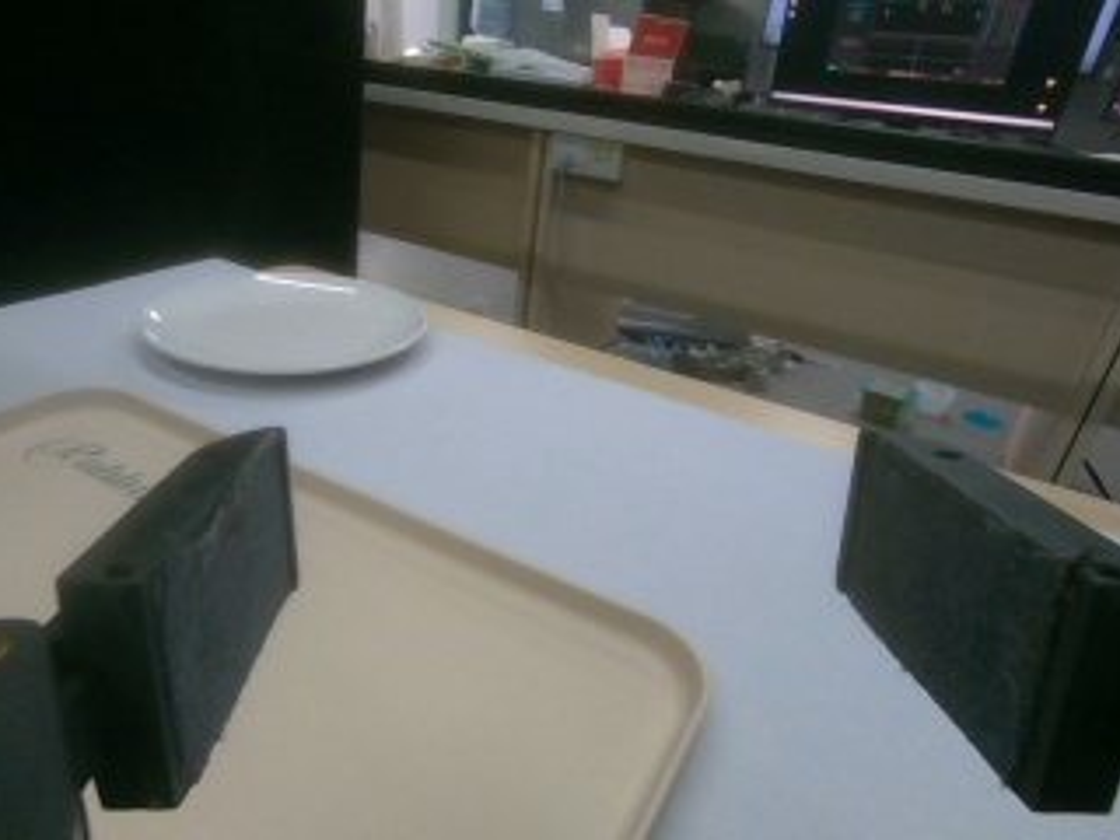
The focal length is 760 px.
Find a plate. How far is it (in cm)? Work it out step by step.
Pixel: (285, 327)
Edge pixels: (141, 322), (425, 322)
Size in pixels = 425 - 141 = 284 px
True size ≈ 19.7 cm
Depth = focal length · true size / size in pixels = 760 · 19.7 / 284 = 52.7 cm
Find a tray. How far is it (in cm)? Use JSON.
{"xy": [456, 684], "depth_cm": 27.2}
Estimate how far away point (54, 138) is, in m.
0.88
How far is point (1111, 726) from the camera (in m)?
0.07
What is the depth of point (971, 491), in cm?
8.1
